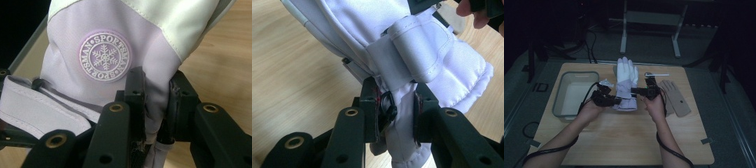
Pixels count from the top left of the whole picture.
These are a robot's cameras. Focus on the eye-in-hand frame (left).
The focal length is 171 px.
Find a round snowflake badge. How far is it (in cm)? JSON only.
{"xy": [105, 57], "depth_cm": 9.0}
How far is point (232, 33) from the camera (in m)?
0.249
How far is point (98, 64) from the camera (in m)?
0.091
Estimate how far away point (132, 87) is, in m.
0.079
